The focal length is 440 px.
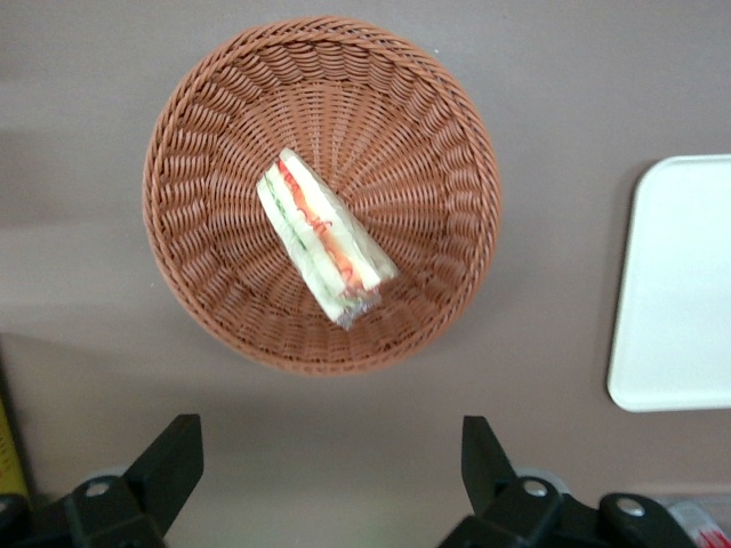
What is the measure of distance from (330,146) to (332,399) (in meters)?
0.261

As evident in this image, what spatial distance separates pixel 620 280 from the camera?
0.439m

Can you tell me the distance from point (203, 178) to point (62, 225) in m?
0.151

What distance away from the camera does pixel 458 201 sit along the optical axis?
0.389 meters

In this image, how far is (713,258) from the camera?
43.2 cm

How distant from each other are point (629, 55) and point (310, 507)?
0.565 meters

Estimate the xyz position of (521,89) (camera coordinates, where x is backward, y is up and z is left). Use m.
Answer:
(-0.385, 0.167, -0.133)

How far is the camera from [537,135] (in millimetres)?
397

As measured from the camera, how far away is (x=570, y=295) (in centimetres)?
44.3

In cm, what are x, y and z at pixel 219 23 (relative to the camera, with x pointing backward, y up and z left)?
(-36.7, 21.4, 12.4)

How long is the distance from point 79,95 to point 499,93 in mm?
365

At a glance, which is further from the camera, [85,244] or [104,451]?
[104,451]

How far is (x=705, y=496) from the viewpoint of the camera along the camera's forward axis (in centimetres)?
52.2

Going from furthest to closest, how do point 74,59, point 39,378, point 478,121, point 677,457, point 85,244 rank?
point 677,457 → point 39,378 → point 85,244 → point 74,59 → point 478,121

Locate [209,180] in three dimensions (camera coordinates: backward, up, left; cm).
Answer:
(-39.4, 8.8, 14.2)

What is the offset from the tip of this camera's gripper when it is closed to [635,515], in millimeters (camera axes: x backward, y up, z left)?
(72, 3, -68)

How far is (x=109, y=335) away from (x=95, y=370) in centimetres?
4.6

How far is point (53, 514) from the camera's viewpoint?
0.336 ft

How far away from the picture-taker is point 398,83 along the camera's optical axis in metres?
0.352

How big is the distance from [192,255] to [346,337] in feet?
0.520

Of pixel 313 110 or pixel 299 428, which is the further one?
pixel 299 428

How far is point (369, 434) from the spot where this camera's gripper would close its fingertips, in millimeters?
349

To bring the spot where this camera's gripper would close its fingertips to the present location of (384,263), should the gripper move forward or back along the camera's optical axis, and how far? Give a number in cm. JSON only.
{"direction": "forward", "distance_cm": 17.4}

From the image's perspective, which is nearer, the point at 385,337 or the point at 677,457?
the point at 385,337

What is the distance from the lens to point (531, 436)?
19.46 inches

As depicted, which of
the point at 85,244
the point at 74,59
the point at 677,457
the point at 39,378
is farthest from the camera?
the point at 677,457

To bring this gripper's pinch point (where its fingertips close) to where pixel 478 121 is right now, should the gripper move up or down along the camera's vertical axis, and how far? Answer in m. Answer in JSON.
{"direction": "up", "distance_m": 0.173}
